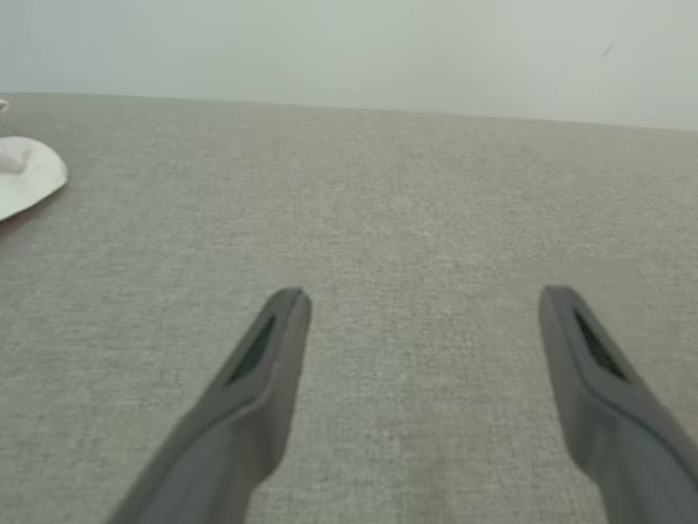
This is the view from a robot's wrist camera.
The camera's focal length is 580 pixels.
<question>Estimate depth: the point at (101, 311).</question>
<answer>0.213 m</answer>
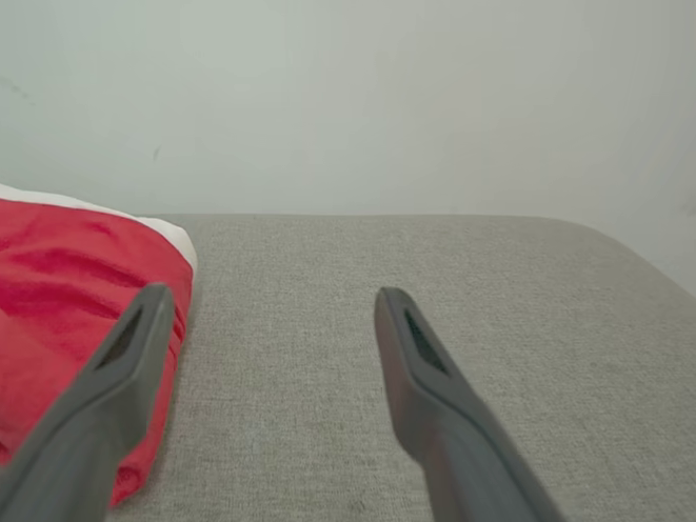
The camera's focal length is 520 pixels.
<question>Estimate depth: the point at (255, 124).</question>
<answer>0.618 m</answer>
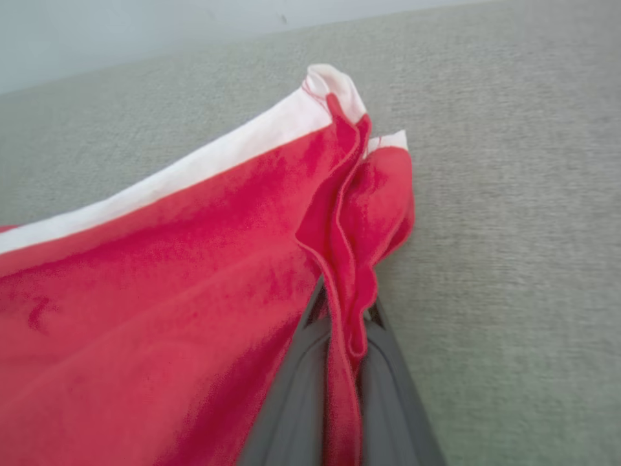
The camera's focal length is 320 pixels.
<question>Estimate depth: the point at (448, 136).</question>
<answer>0.134 m</answer>
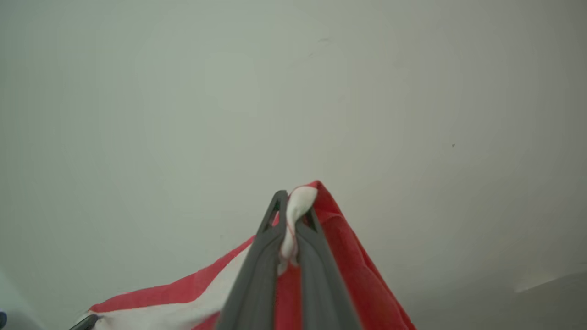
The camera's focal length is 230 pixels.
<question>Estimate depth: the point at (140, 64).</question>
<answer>0.450 m</answer>
